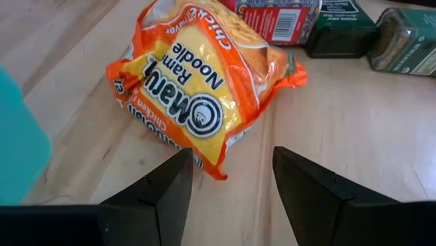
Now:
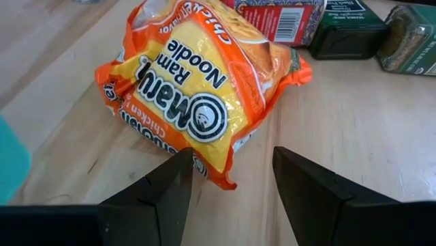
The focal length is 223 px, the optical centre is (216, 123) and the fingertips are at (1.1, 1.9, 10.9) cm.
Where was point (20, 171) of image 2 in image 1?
[44, 156]
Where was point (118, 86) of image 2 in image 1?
[126, 81]
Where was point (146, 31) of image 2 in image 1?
[154, 31]
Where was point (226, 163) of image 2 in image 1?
[219, 157]
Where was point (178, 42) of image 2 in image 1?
[182, 45]
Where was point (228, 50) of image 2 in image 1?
[227, 54]
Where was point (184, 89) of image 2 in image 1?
[185, 89]
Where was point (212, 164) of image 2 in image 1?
[207, 157]
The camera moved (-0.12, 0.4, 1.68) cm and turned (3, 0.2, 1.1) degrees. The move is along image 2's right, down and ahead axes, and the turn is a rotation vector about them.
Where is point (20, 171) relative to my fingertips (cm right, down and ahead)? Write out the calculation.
In image 1: (44, 156)
Lens distortion: small
Without the rotation = (44, 156) rotated by (-3, -0.2, -1.1) degrees = (42, 172)
Disparity in x = 42 − 20 = 22 px
Pixels from centre = 42 − 216 = -174 px
Depth = (focal length × move right − pixels from centre × move ahead) / disparity = (223 × (-0.12) − (-174) × 1.68) / 22 = (-26.76 − (-292.32)) / 22 = 265.56 / 22 = 12.1 cm
Right of the camera ≈ -10.8 cm
Down from the camera ≈ 2.6 cm
Offset = (right, down, depth) − fingertips = (-10.8, 2.6, 12.1) − (1.1, 1.9, 10.9) = (-11.9, 0.7, 1.2) cm
If I closed now, would that point be between the fingertips? no
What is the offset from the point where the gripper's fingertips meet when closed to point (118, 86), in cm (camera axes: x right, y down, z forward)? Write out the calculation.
In image 1: (126, 81)
Lens distortion: small
Without the rotation = (126, 81) rotated by (-3, -0.2, -1.1) degrees = (125, 95)
Disparity in y = 95 − 86 = 9 px, too small to triangulate
Depth ≈ 13.7 cm
Right of the camera = (x − centre x) × depth / focal length = (118 − 216) × 13.7 / 223 = -6.0 cm
Down from the camera = (y − centre y) × depth / focal length = (86 − 123) × 13.7 / 223 = -2.3 cm
Offset = (right, down, depth) − fingertips = (-6.0, -2.3, 13.7) − (1.1, 1.9, 10.9) = (-7.1, -4.2, 2.8) cm
If I closed now, would that point be between the fingertips? no
